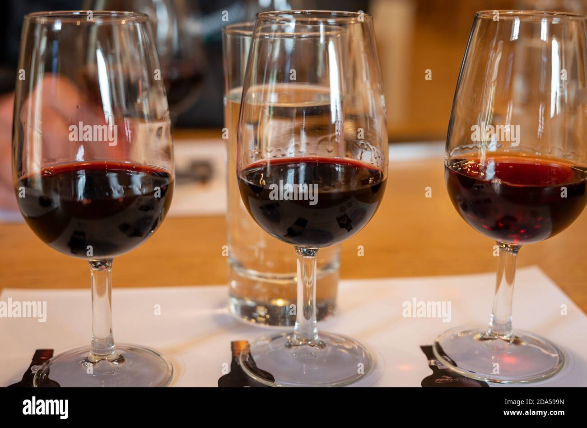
width of the wine glass stem at column 102, row 312? Answer in a sentence.
A grasp on the wine glass stem at column 102, row 312 requires a jaw opening of about 0.009 metres.
width of the glass of red wine at column 94, row 166? Answer in a sentence.
A grasp on the glass of red wine at column 94, row 166 requires a jaw opening of about 0.063 metres.
If you measured the longest edge of the wine glass rim at column 86, row 13 and of the glass of red wine at column 94, row 166, which would be greater? Answer in a sentence.
Out of the wine glass rim at column 86, row 13 and the glass of red wine at column 94, row 166, the one that is bigger in person is the glass of red wine.
What is the distance between the camera and the wine glass base at column 105, row 369? Answer in a sentence.
The wine glass base at column 105, row 369 is at a depth of 0.448 metres.
What's the span of the red wine at column 94, row 205 along its longest direction? Answer in a sentence.
The actual length of the red wine at column 94, row 205 is close to 0.061 metres.
How far is the wine glass stem at column 102, row 312 from where the picture was taken? Answer in a sentence.
The depth of the wine glass stem at column 102, row 312 is 0.449 metres.
